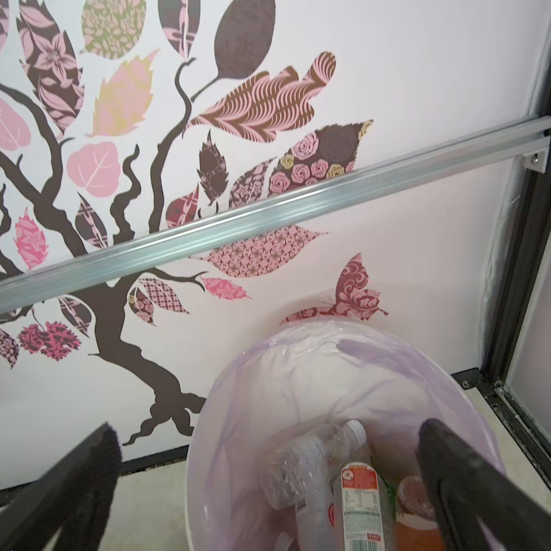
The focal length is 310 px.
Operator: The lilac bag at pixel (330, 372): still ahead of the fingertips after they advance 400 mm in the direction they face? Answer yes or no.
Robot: no
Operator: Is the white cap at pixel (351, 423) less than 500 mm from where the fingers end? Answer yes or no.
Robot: yes
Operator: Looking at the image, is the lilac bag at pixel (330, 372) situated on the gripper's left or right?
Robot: right
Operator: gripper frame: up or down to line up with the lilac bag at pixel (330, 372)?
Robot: down
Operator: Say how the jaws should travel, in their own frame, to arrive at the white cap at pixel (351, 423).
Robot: right by 124 mm; down by 302 mm; forward by 232 mm
